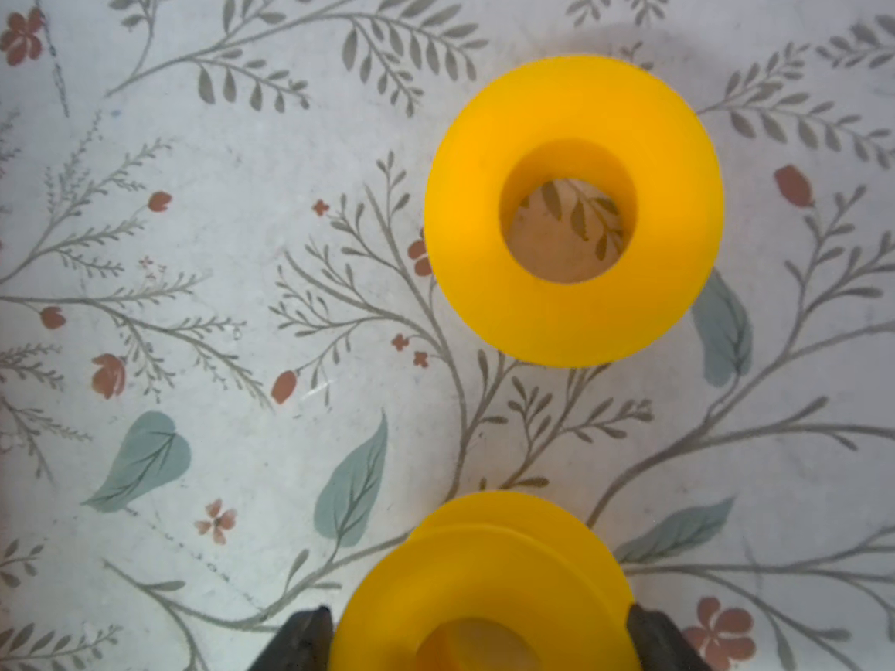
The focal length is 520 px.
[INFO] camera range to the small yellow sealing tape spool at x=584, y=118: 10.3 cm
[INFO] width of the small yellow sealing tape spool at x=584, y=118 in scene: 5.8 cm
